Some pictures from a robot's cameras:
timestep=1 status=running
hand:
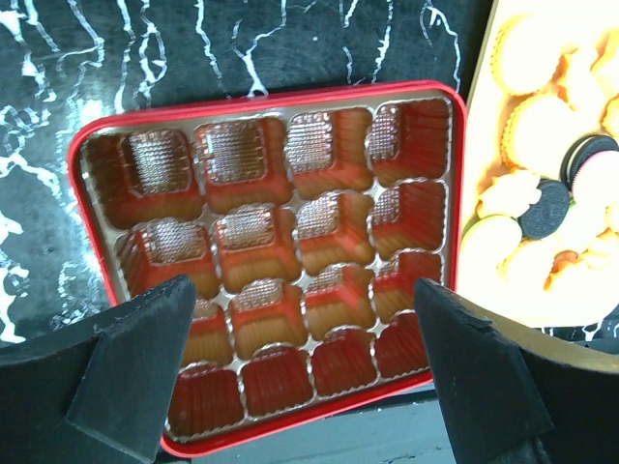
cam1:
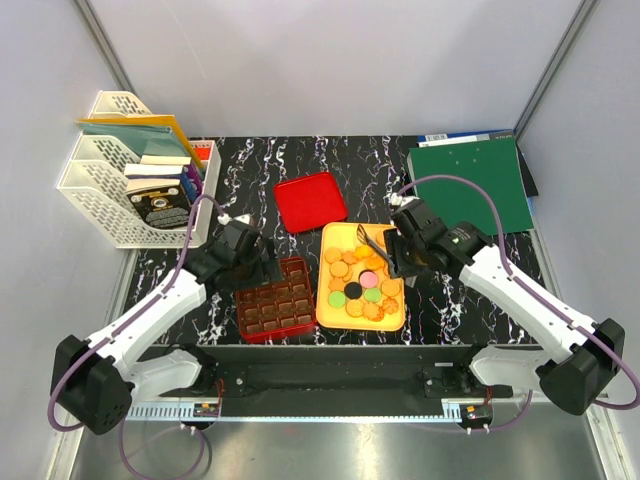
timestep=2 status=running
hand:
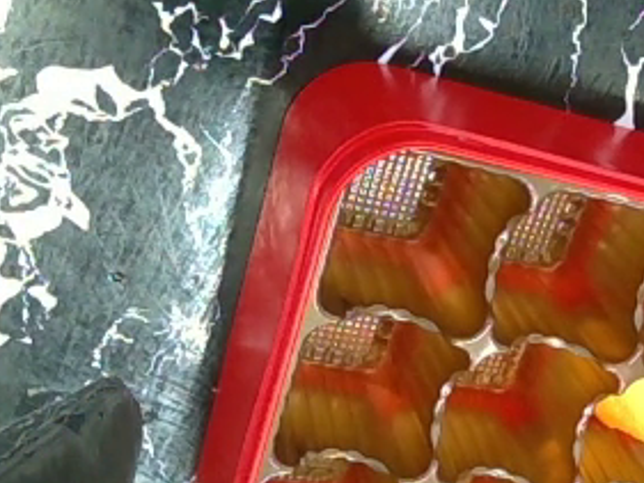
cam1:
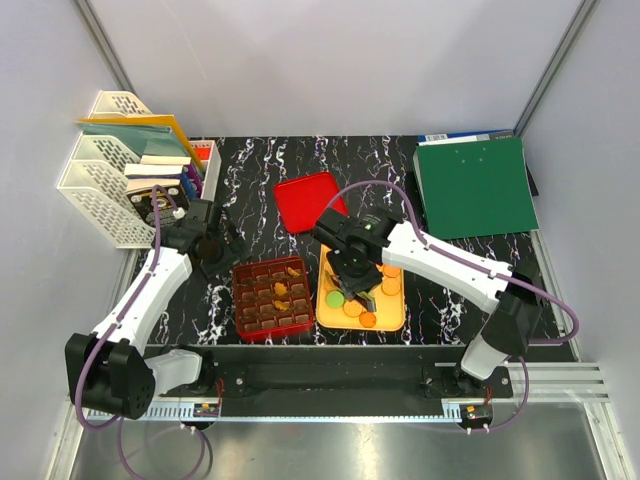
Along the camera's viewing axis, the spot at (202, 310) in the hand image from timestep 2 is 254 mm out.
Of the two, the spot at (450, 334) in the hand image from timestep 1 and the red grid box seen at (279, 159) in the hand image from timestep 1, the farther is the red grid box seen at (279, 159) in the hand image from timestep 1.
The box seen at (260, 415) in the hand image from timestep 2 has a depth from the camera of 214 mm.
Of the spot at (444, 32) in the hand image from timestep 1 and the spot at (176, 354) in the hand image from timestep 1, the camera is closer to the spot at (176, 354) in the hand image from timestep 1.
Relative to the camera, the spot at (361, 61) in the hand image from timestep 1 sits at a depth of 219 mm.
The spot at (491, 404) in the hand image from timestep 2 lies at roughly 271 mm from the camera.
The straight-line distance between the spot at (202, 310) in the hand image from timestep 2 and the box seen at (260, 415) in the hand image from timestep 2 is 49 mm.
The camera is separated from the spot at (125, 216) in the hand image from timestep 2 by 239 mm.
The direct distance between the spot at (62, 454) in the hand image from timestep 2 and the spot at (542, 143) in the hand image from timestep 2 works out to 130 mm.
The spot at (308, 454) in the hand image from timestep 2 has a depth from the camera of 227 mm.
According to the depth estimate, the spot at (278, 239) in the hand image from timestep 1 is 233 mm from the camera.
